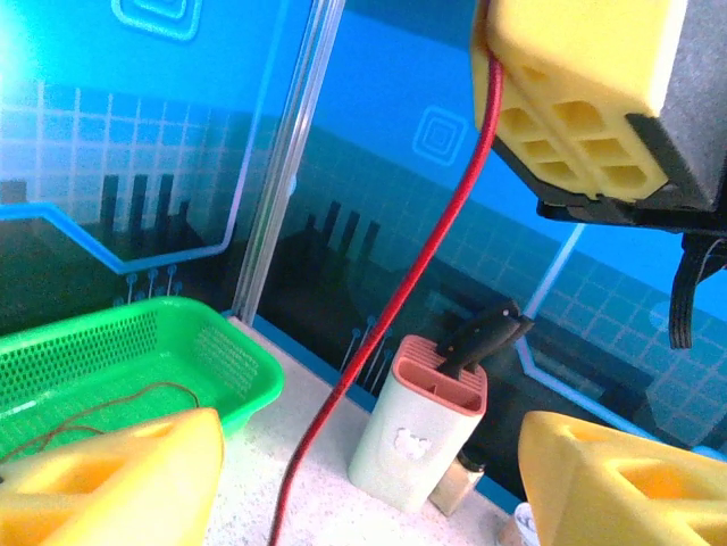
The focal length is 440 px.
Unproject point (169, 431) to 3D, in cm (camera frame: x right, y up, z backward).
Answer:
(-3.5, -2.8, -7.9)

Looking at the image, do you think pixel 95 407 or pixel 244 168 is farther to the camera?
pixel 244 168

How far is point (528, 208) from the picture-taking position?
2.101 ft

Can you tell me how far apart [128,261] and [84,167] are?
167 mm

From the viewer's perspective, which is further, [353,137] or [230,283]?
[230,283]

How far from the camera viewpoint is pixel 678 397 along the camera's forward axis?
23.52 inches

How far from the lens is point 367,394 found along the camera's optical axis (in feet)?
2.760

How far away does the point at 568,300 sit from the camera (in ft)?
2.100

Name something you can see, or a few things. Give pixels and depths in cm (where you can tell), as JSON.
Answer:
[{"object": "red cable", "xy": [378, 327]}, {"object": "knife block", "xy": [420, 437], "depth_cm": 57.3}, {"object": "green basket", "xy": [172, 354], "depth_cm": 73.1}]

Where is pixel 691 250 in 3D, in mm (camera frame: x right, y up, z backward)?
(118, 8, -158)

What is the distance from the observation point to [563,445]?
0.075m

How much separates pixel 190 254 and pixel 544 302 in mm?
584

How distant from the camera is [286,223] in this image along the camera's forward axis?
34.05 inches

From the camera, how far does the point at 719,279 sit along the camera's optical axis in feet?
1.798

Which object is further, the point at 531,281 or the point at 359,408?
the point at 359,408

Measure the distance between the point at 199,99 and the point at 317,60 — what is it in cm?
21.7

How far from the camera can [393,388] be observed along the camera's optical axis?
22.28 inches

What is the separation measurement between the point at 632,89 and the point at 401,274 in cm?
68.3
